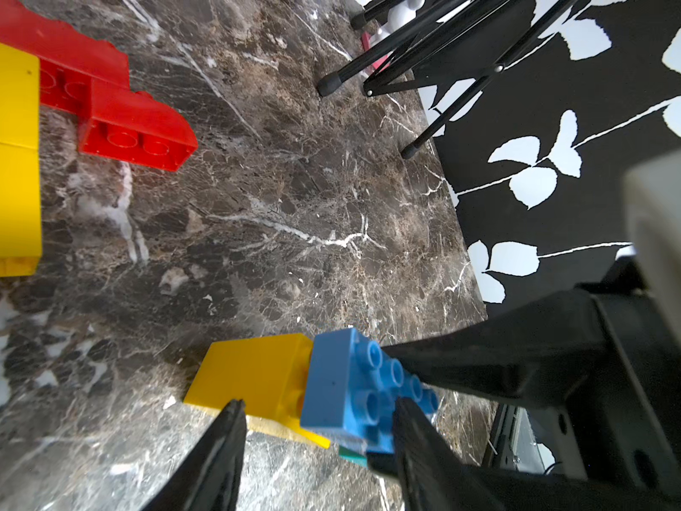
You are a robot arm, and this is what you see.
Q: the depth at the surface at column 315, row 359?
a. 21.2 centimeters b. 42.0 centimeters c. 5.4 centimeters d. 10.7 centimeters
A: d. 10.7 centimeters
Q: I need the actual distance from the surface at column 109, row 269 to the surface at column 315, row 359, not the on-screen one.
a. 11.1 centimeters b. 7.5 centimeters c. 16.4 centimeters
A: a. 11.1 centimeters
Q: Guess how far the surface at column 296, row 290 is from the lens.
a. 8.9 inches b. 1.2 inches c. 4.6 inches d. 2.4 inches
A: a. 8.9 inches
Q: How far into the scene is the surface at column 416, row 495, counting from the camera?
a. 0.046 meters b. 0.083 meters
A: b. 0.083 meters
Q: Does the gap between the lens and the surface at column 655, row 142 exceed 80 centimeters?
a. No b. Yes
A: a. No
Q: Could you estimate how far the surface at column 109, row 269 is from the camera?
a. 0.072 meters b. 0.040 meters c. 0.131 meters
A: c. 0.131 meters
